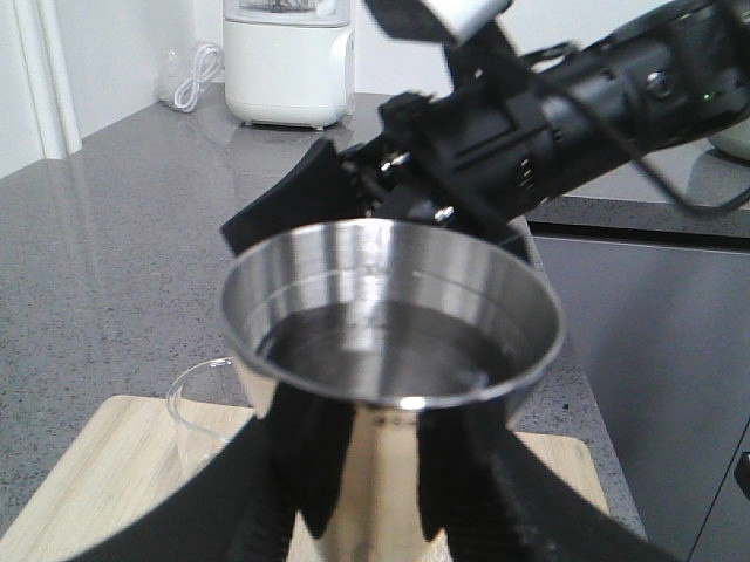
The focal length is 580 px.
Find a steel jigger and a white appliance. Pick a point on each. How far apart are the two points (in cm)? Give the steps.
Steel jigger: pixel (391, 316), depth ≈ 11.2 cm
White appliance: pixel (287, 66), depth ≈ 84.4 cm
Offset across the image ≈ 31.9 cm
Depth offset = 84.4 - 11.2 = 73.2 cm
Straight-line distance = √(offset across the image² + depth offset²) = √(31.9² + 73.2²) = 79.8 cm
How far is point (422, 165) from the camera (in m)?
0.204
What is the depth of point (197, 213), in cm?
60.4
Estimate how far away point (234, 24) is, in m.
0.829
